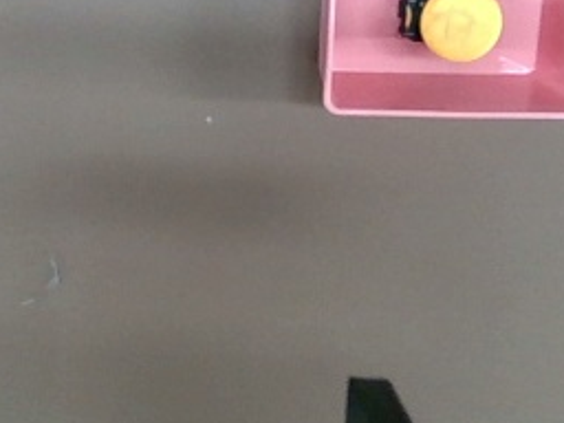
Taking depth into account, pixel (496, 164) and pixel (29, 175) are 28.6 cm apart.
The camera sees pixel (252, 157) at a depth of 52.5 cm.
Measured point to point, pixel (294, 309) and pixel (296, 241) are 4.6 cm apart.
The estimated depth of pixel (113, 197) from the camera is 52.4 cm.
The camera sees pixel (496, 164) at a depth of 54.3 cm.
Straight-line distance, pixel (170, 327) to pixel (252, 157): 12.4 cm.
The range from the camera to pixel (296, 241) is 54.7 cm.
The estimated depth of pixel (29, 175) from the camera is 51.3 cm.
